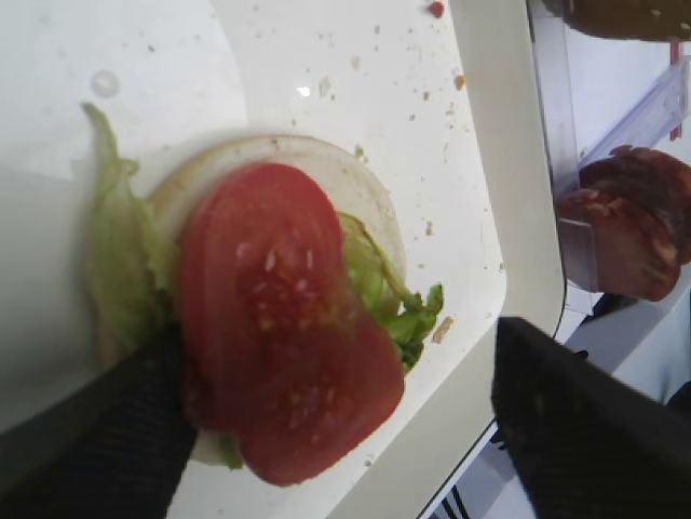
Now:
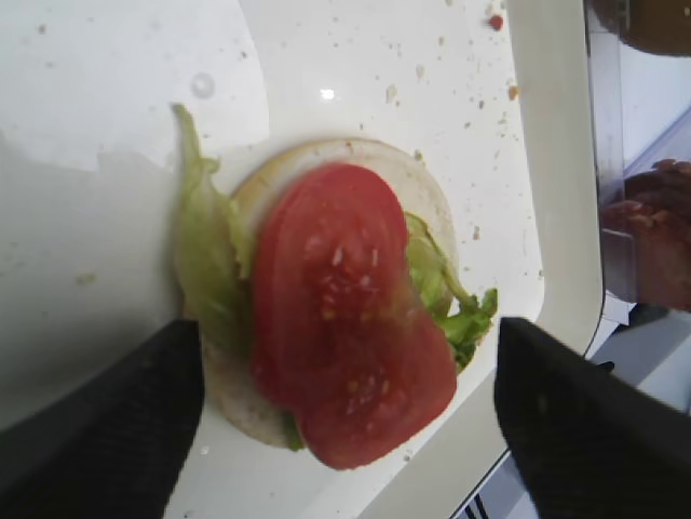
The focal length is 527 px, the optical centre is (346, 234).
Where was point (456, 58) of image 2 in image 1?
[395, 48]
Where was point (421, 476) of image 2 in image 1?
[383, 480]
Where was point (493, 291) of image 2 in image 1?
[439, 287]
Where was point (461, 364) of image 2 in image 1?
[408, 365]
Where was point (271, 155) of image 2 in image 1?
[192, 155]
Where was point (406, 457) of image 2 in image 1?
[367, 462]
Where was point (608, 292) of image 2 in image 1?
[570, 282]
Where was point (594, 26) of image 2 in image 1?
[538, 10]
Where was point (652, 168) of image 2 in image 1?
[609, 155]
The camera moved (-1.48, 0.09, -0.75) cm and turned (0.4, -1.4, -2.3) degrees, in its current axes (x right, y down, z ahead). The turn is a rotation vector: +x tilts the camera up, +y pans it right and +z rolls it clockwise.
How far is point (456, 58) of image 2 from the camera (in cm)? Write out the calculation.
Same point in image 1: (395, 48)
Lens distortion: small
Corrected for the turn = (395, 48) rotated by (-0.4, 1.4, 2.3) degrees = (415, 54)
Parallax in x = 415 - 456 = -41 px
Pixels from centre = 415 - 346 = 69 px
Depth = (focal length * move right - pixels from centre * move ahead) / parallax = (527 * (-1.48) - 69 * (-0.75)) / (-41) = (-779.96 - (-51.75)) / (-41) = -728.21 / (-41) = 17.8 cm
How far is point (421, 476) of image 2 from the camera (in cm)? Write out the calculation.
Same point in image 1: (383, 480)
Lens distortion: small
Corrected for the turn = (383, 480) rotated by (-0.4, 1.4, 2.3) degrees = (386, 486)
Parallax in x = 386 - 421 = -35 px
Pixels from centre = 386 - 346 = 40 px
Depth = (focal length * move right - pixels from centre * move ahead) / parallax = (527 * (-1.48) - 40 * (-0.75)) / (-35) = (-779.96 - (-30)) / (-35) = -749.96 / (-35) = 21.4 cm
